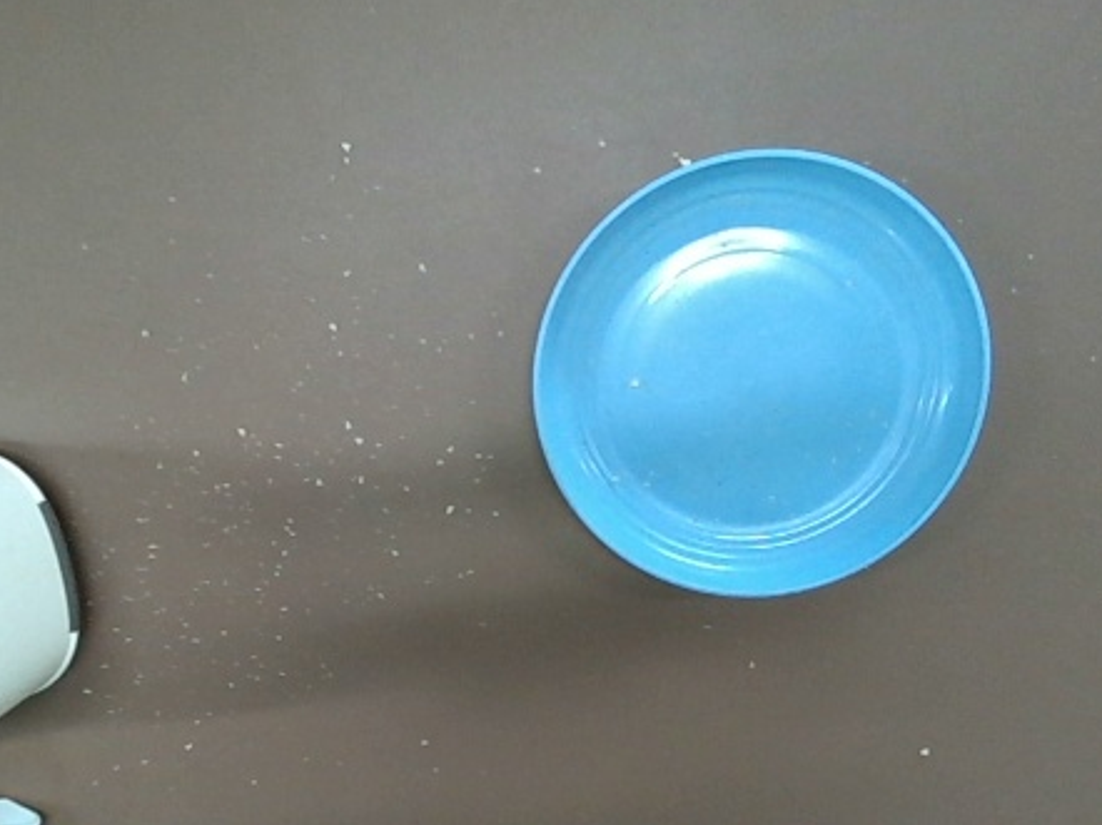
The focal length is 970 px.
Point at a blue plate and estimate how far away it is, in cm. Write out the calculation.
Position in the image: (766, 340)
Edge pixels: (534, 372), (988, 372)
Span in the image = 988 - 534 = 454 px
True span: about 19.8 cm
Depth = focal length * true span / span in the image = 970 * 19.8 / 454 = 42.3 cm
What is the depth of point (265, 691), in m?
0.516
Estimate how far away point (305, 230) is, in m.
0.457
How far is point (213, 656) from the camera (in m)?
0.514
